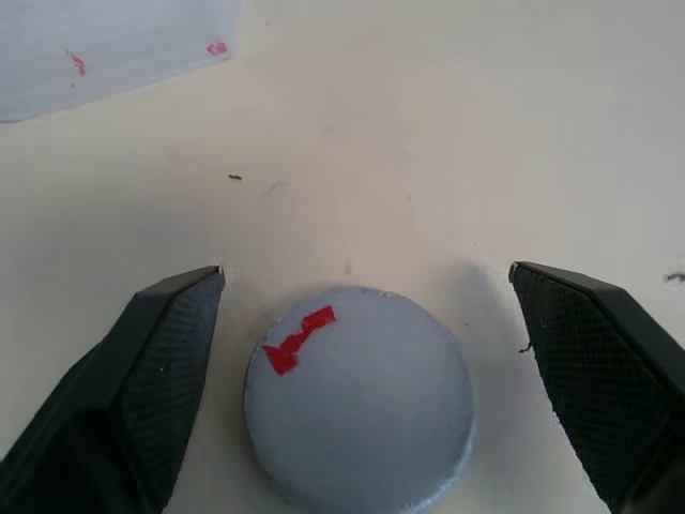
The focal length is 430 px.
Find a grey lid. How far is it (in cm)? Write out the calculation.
Position in the image: (362, 428)
Edge pixels: (245, 400), (472, 400)
Size in the image = 472 - 245 = 227 px
Physical size ≈ 4.9 cm
Distance = focal length × physical size / size in the image = 430 × 4.9 / 227 = 9.3 cm
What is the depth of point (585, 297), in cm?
7.3
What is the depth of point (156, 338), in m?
0.065
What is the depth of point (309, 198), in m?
0.146
